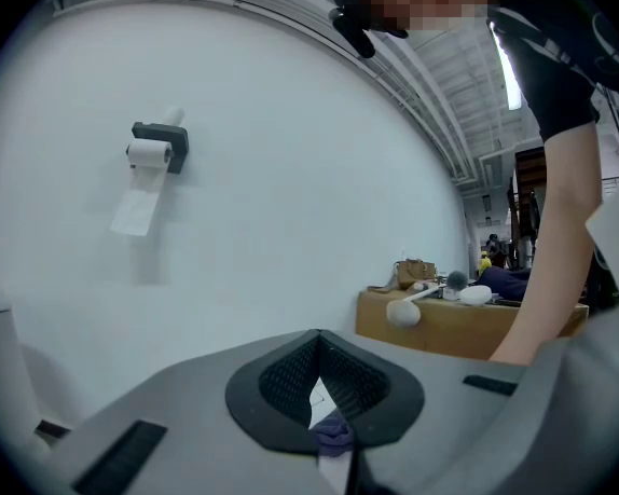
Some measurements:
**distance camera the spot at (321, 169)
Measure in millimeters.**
648 mm.

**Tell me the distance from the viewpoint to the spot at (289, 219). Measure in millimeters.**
559 mm.

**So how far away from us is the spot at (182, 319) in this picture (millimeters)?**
370 mm.

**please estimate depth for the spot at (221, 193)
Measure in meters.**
0.455 m.

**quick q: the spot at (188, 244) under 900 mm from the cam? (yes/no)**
Yes.

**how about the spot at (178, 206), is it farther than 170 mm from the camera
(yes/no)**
Yes.

